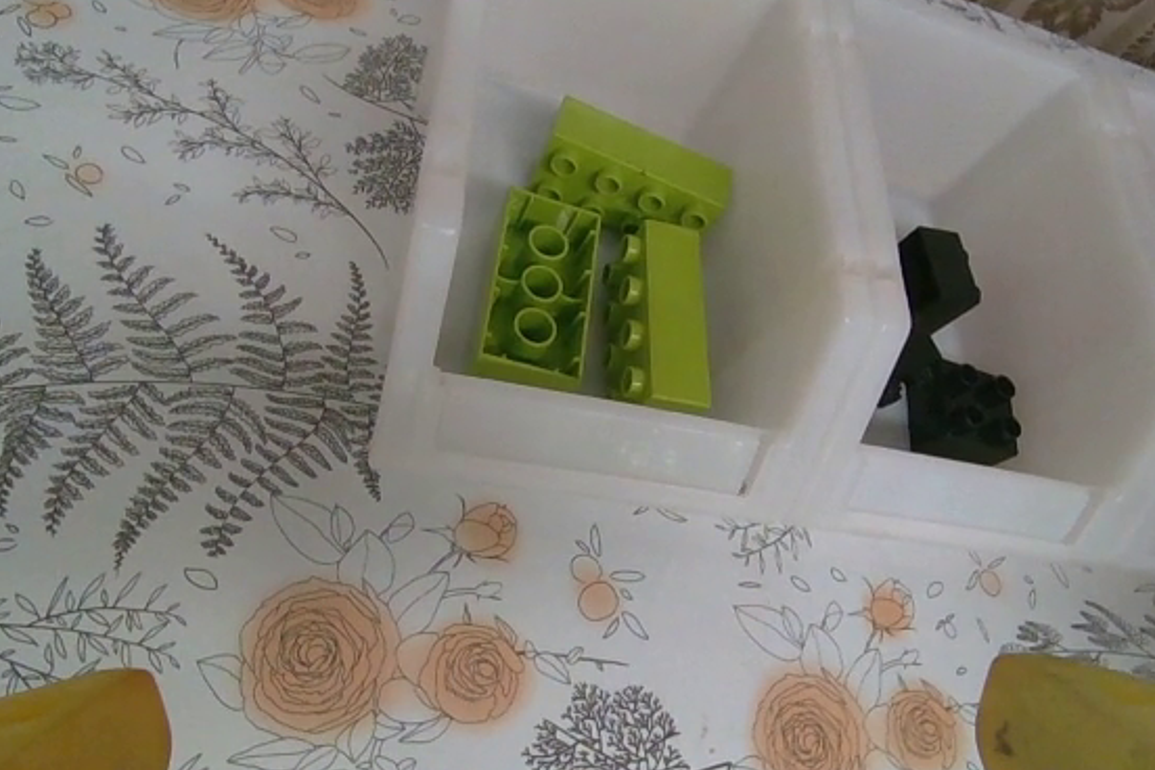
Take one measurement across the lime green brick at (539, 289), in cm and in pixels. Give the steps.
Actual size ≈ 3.1 cm
Endpoints: (492, 280), (590, 300)
Apparent size = √((590 - 492)² + (300 - 280)²) = 100 px
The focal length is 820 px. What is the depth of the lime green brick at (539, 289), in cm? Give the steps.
Distance from the camera = focal length · actual size / apparent size = 820 · 3.1 / 100 = 25.4 cm
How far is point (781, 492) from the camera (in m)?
0.23
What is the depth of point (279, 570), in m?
0.22
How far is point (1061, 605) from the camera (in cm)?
29.8
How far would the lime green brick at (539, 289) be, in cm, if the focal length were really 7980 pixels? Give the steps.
Distance from the camera = focal length · actual size / apparent size = 7980 · 3.1 / 100 = 247.4 cm
